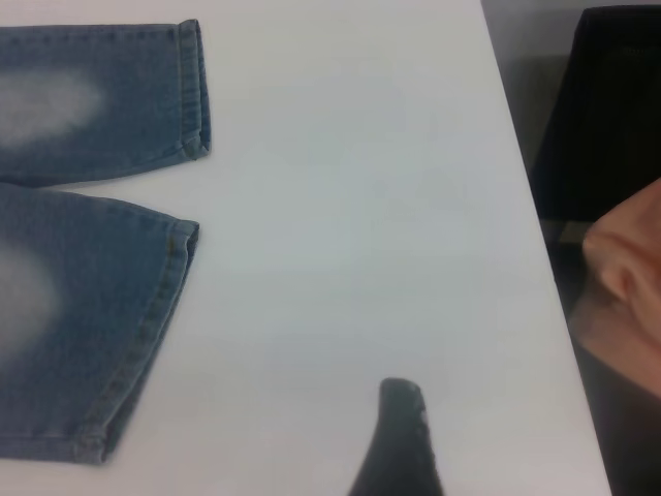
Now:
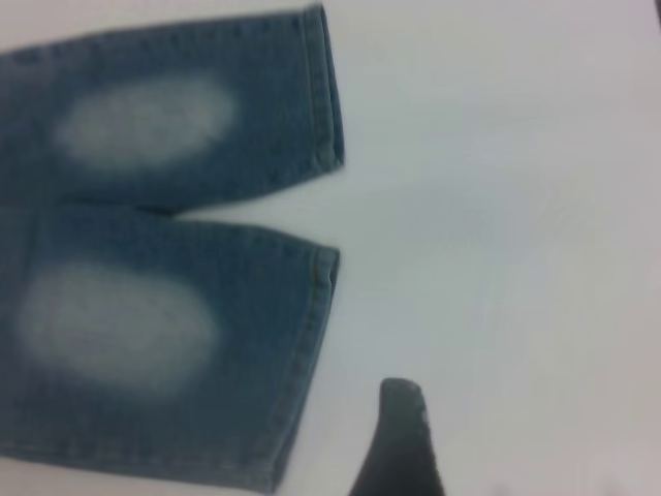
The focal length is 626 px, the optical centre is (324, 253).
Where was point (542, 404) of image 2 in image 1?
[393, 361]
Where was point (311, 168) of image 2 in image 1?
[175, 153]
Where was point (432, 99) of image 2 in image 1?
[297, 102]
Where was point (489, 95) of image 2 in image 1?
[349, 102]
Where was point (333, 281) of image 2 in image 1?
[190, 253]
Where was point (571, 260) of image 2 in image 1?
[421, 236]
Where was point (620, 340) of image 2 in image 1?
[464, 303]
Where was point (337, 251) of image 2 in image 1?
[197, 224]
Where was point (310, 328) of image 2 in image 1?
[161, 295]
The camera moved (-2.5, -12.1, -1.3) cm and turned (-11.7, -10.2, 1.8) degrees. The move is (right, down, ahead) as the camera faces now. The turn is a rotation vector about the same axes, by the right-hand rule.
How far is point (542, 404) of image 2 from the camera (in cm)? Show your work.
In image 1: (393, 361)
Lens distortion: small
With the camera's turn undone = (393, 361) rotated by (11.7, 10.2, -1.8) degrees = (509, 229)
Disparity in y = 229 - 404 = -175 px
Pixels from centre = 229 - 253 = -24 px
Depth = (focal length * move down - pixels from centre * move ahead) / disparity = (626 * (-12.1) - (-24) * (-1.3)) / (-175) = (-7574.6 - 31.2) / (-175) = -7605.8 / (-175) = 43.5 cm
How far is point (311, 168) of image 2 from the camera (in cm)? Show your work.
In image 1: (175, 153)
Lens distortion: small
With the camera's turn undone = (175, 153) rotated by (11.7, 10.2, -1.8) degrees = (279, 23)
Disparity in y = 23 - 168 = -145 px
Pixels from centre = 23 - 253 = -230 px
Depth = (focal length * move down - pixels from centre * move ahead) / disparity = (626 * (-12.1) - (-230) * (-1.3)) / (-145) = (-7574.6 - 299) / (-145) = -7873.6 / (-145) = 54.3 cm
